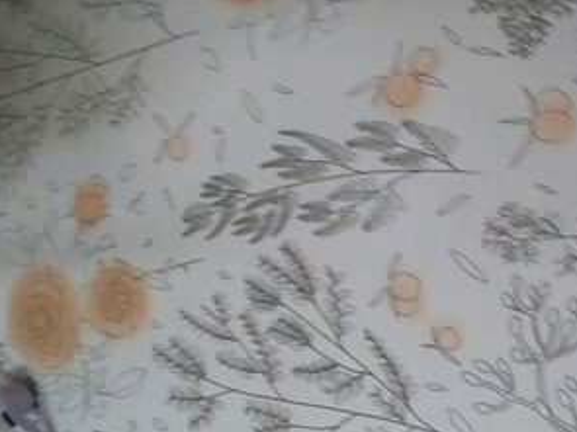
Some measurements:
What's the distance to the lilac earbud located at (22, 405) from the camera position? Approximately 32.3 cm.
How far back from the lens is the spot at (57, 268)? Approximately 31.7 cm.
Say which is more distant from the camera: the spot at (486, 212) or the spot at (259, 65). The spot at (259, 65).
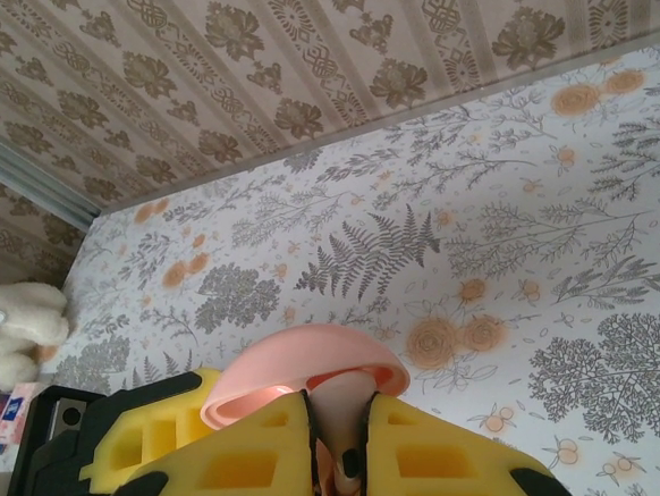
What's the distance to the open lid located at (295, 366) from the camera position? Approximately 9.3 cm.
How far back from the lens is the spot at (161, 70)? Approximately 54.9 cm.
Say which is more distant from the camera: the spot at (98, 192) or the spot at (160, 28). The spot at (98, 192).
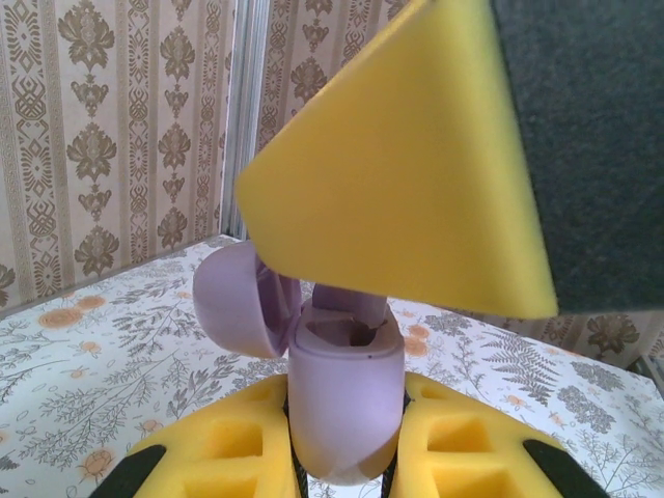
What's the distance to the spot at (2, 339) from the camera position? Approximately 39.6 cm.
How far back from the lens is the open lilac charging case located at (342, 398)? Approximately 6.2 cm.
Say which is more distant from the camera: the lilac earbud located at (352, 303) or the spot at (244, 28). The spot at (244, 28).
